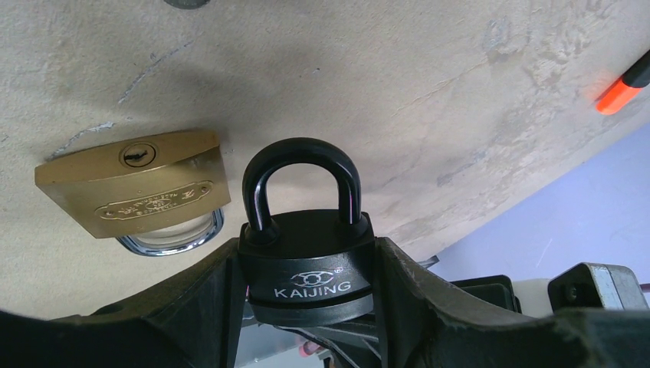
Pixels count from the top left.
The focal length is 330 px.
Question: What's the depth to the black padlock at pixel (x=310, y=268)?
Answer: Its depth is about 4.7 inches.

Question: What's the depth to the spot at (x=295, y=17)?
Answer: Its depth is about 4.7 inches.

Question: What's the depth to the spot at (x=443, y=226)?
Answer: Its depth is about 20.1 inches.

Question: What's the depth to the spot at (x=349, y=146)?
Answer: Its depth is about 8.2 inches.

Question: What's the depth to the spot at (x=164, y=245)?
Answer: Its depth is about 8.0 inches.

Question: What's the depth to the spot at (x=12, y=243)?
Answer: Its depth is about 6.2 inches.

